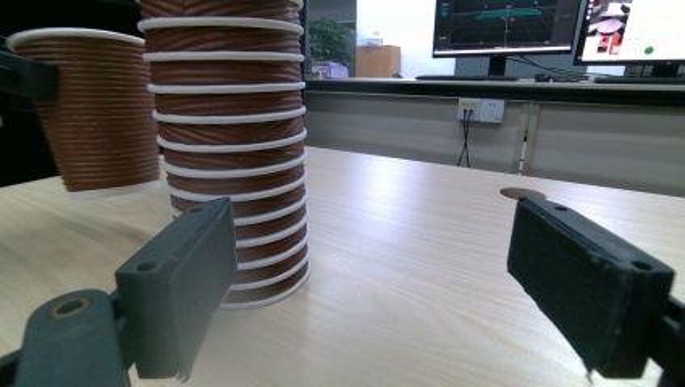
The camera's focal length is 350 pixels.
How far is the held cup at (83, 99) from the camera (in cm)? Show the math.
Real size ≈ 10.4 cm
Opposite edges: (74, 28), (96, 190)
Size in the image = √((96 - 74)² + (190 - 28)²) = 163 px
Depth = focal length × real size / size in the image = 350 × 10.4 / 163 = 22.3 cm
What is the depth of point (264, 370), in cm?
16.7
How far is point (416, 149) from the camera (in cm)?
157.7
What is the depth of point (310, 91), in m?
1.767
